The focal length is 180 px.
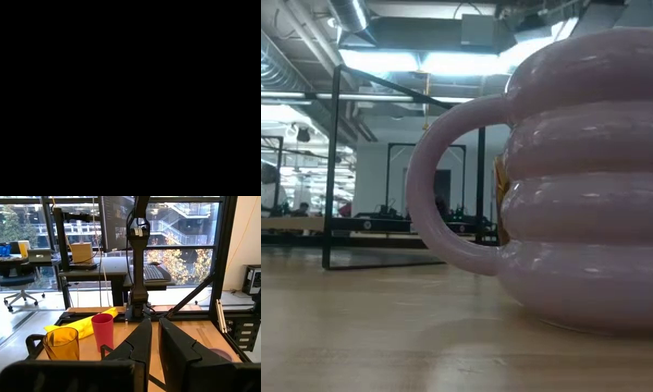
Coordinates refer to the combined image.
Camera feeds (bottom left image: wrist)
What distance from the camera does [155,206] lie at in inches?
125.04

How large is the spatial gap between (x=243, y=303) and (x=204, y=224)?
1.610 metres

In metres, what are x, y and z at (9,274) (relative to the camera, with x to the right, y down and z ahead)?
(-2.136, -0.351, 3.199)

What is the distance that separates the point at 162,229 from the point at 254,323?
2824 mm

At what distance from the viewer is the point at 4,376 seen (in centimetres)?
3.6

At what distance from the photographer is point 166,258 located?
343.9 centimetres

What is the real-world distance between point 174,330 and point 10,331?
3.064 metres

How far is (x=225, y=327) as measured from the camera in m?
0.739

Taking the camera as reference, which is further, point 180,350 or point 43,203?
point 43,203

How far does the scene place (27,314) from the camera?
10.008 feet

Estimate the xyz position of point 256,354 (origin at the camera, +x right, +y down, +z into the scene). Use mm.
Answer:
(1371, 651, 1817)

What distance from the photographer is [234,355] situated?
0.605 meters

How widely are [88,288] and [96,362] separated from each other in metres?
3.426

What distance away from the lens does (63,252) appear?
3.957 ft

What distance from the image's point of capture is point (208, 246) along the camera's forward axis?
334.8 cm

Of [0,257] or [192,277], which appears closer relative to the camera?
[0,257]

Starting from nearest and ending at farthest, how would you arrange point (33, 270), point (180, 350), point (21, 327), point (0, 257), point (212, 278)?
point (180, 350) < point (212, 278) < point (0, 257) < point (21, 327) < point (33, 270)
